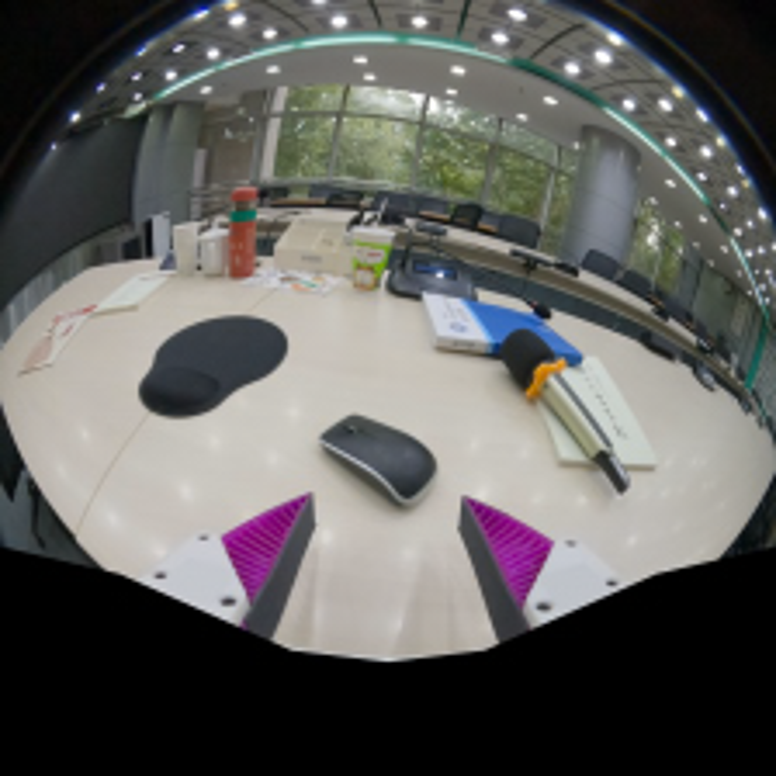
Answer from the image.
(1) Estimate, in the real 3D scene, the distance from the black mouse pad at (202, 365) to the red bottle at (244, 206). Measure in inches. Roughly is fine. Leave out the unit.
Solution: 17
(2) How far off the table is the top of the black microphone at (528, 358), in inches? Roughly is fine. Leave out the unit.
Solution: 3
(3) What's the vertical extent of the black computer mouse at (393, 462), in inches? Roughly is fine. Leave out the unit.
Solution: 1
